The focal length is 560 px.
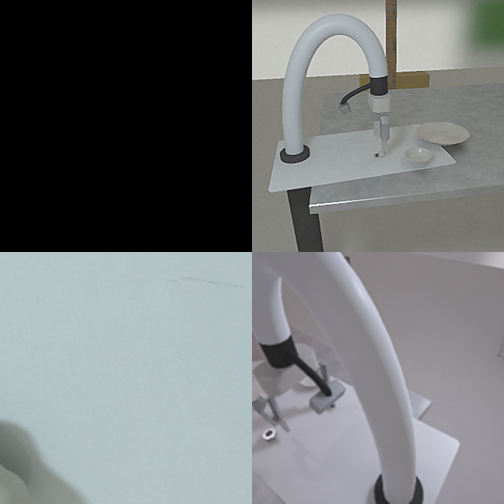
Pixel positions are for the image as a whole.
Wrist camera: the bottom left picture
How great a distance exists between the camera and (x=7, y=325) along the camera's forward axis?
150 millimetres

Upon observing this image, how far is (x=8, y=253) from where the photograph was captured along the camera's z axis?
14.3 cm

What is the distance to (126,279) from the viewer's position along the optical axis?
143 mm

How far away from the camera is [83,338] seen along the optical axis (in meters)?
0.150

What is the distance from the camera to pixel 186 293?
143 mm

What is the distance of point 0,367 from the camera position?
155mm
